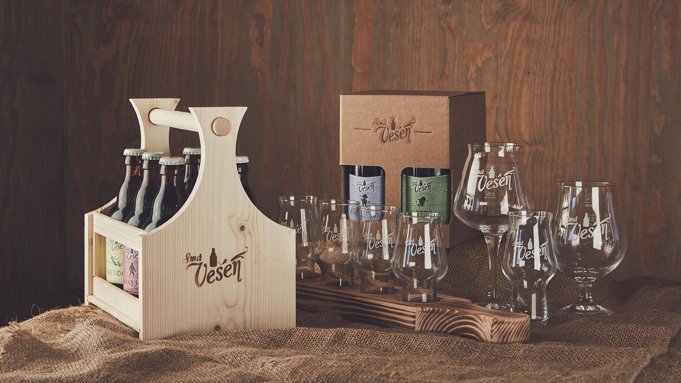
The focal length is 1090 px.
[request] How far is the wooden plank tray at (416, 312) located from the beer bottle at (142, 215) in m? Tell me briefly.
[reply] Best guess: 0.35 m.
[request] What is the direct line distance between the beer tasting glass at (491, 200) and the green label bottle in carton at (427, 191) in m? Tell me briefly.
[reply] About 0.13 m apart.
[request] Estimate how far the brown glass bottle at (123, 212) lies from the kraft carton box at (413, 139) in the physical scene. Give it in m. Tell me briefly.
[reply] Approximately 0.40 m.
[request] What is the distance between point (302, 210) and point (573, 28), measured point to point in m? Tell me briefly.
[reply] Just about 0.72 m.
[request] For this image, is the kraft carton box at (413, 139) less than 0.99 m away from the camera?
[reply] no
